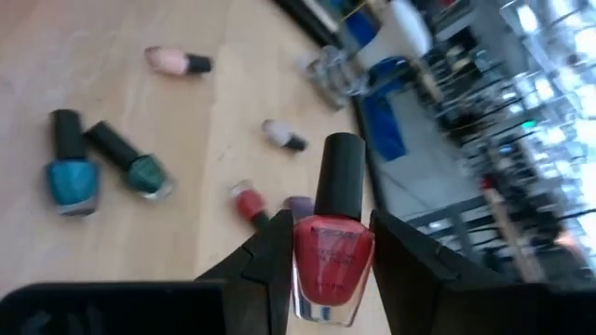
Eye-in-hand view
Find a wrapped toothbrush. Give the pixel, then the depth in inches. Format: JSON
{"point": null, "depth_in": null}
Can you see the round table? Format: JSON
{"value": false}
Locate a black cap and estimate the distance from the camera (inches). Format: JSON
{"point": [340, 175], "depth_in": 4}
